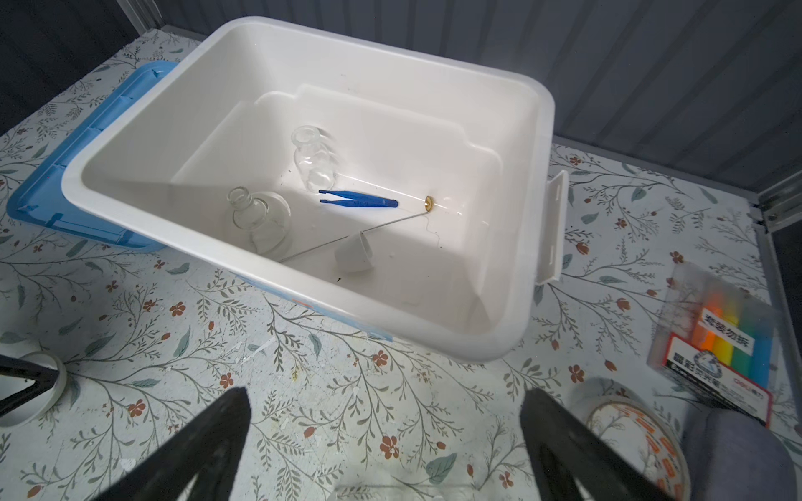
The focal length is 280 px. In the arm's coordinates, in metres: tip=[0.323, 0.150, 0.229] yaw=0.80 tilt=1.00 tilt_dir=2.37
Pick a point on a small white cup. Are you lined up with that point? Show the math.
Small white cup: pixel (355, 256)
Going straight down, the gripper lands at: (381, 414)
Offset right in the image ≈ -0.030 m
Offset up in the image ≈ 0.148 m
Image right, in the arm's axes = (cos(yaw), sin(yaw)) = (cos(0.80), sin(0.80)) = (0.697, 0.717)
Image up, in the arm's axes = (-sin(yaw), cos(yaw)) = (-0.717, 0.697)
Move = offset right * image right + offset up * image up = -0.030 * (0.697, 0.717) + 0.148 * (-0.717, 0.697) = (-0.127, 0.082) m
Target = tip + move = (0.323, 0.150) + (-0.127, 0.082) = (0.196, 0.232) m
Distance to move = sqrt((-0.127)^2 + 0.082^2) = 0.151 m
Lined up (within 0.02 m)? 0.151 >= 0.02, so no
